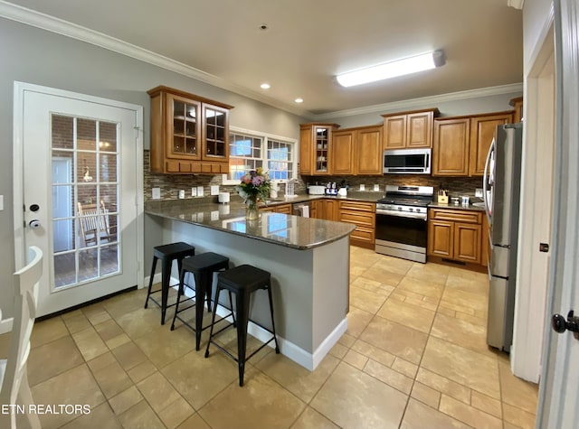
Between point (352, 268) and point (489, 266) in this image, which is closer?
point (489, 266)

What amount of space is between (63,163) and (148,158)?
2.61 ft

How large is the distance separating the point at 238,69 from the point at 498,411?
4.02 m

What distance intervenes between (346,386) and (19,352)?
168cm

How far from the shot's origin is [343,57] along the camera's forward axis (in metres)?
3.03

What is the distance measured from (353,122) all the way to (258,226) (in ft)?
13.5

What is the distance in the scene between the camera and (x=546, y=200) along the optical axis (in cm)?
166

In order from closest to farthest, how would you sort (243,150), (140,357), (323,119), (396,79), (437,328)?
(140,357) → (437,328) → (396,79) → (243,150) → (323,119)

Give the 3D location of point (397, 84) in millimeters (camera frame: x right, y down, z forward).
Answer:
(1582, -1907, 3844)

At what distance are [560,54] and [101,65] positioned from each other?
3.45m

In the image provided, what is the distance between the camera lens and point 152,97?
3023 millimetres

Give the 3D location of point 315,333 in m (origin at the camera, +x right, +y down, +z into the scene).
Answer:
(0.18, 0.85, 1.88)

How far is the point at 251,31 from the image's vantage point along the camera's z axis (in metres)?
2.50

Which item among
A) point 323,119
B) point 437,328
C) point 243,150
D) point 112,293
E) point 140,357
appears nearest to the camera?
point 140,357

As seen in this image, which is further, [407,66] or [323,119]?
[323,119]

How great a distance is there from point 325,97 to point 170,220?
3255mm

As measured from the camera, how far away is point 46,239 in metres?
2.41

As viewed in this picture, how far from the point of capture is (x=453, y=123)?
161 inches

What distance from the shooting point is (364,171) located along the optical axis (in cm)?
506

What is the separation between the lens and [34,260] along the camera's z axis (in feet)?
3.52

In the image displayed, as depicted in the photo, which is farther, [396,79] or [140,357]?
[396,79]

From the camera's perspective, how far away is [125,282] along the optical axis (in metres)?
3.00

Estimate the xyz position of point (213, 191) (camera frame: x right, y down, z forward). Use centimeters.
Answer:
(-113, -35, 388)
